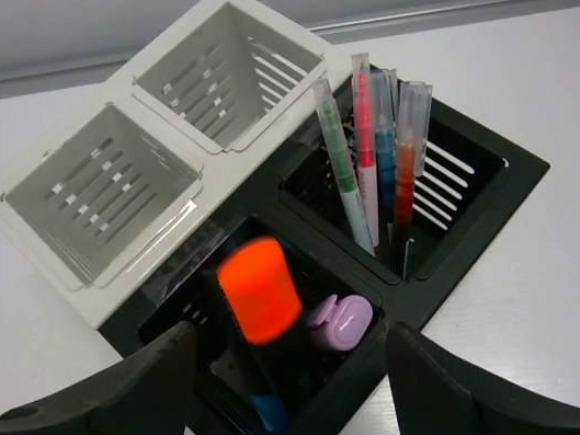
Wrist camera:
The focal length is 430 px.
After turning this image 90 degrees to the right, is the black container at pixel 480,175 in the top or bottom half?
Bottom
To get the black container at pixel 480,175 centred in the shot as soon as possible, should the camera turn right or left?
Right
